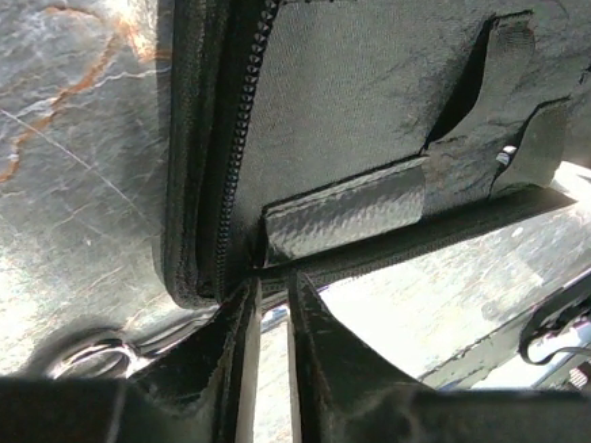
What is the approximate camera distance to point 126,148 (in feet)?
0.338

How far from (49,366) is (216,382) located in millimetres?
81

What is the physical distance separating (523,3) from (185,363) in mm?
114

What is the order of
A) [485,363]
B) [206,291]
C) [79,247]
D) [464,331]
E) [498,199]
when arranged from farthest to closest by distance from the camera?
[485,363] > [464,331] > [498,199] > [206,291] > [79,247]

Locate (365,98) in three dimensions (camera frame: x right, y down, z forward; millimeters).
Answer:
(16, -28, 123)

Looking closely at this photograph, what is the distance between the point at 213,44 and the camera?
9.1 cm

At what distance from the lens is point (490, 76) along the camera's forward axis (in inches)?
5.51

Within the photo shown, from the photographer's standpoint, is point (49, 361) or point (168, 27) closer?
point (168, 27)

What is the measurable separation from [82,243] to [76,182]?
17mm

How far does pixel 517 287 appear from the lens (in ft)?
1.172

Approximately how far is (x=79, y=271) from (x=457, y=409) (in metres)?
0.104

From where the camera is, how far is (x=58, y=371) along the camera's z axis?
137 mm

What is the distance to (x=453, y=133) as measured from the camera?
152 millimetres

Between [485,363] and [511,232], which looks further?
[485,363]

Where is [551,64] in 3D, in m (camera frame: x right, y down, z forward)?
(0.076, -0.047, 0.159)

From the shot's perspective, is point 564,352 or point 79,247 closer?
point 79,247

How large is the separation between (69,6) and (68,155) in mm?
28

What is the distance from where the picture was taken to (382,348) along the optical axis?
0.286 meters

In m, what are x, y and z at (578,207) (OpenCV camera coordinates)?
(0.160, -0.008, 0.306)

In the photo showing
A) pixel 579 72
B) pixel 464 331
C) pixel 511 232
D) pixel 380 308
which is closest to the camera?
pixel 579 72

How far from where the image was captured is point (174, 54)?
0.307 ft

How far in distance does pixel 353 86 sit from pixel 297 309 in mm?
50

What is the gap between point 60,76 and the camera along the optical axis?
85mm
